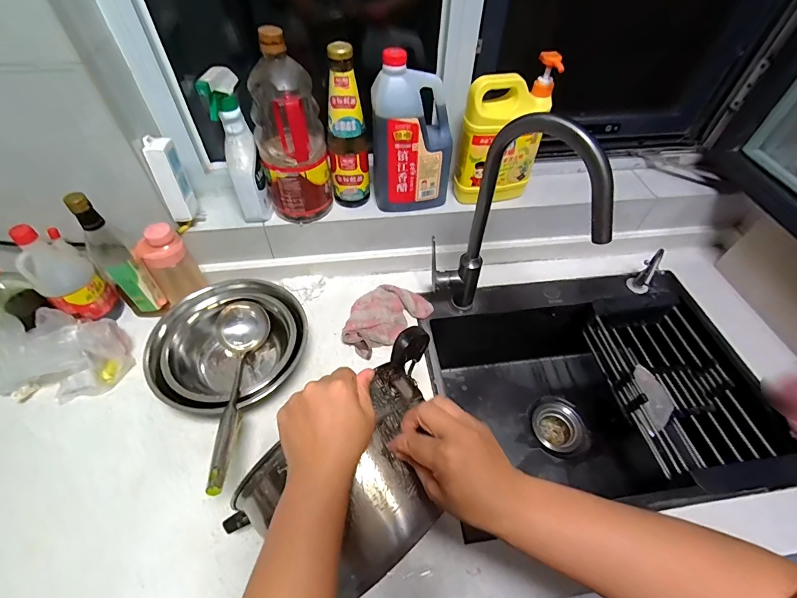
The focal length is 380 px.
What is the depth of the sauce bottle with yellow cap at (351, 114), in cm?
66.5
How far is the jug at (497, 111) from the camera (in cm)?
68.7
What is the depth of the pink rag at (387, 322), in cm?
74.2
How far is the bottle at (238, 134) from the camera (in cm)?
63.7
